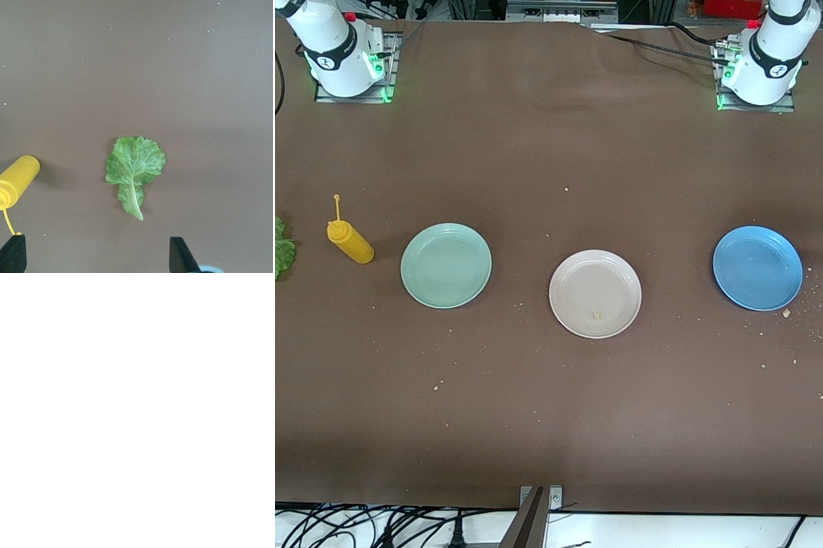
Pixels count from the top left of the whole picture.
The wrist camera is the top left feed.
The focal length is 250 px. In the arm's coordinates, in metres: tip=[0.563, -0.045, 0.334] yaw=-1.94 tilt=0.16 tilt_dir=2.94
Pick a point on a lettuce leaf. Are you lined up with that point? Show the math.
Lettuce leaf: pixel (134, 164)
Going straight down, the gripper lands at: (104, 137)
Offset right in the picture ≈ 0.058 m
Offset up in the picture ≈ -0.053 m
Picture right, in the arm's axes = (cos(yaw), sin(yaw)) = (cos(-1.94), sin(-1.94)) = (-0.361, -0.933)
Picture up, in the arm's axes = (-sin(yaw), cos(yaw)) = (0.933, -0.361)
Move = offset right × picture right + offset up × picture up = 0.058 × (-0.361, -0.933) + (-0.053) × (0.933, -0.361) = (-0.070, -0.035) m
New position = tip + move = (0.563, -0.045) + (-0.070, -0.035) = (0.493, -0.080) m
Length of the move = √((-0.070)² + (-0.035)²) = 0.078 m
Lined up (within 0.02 m)? 0.078 ≥ 0.02, so no
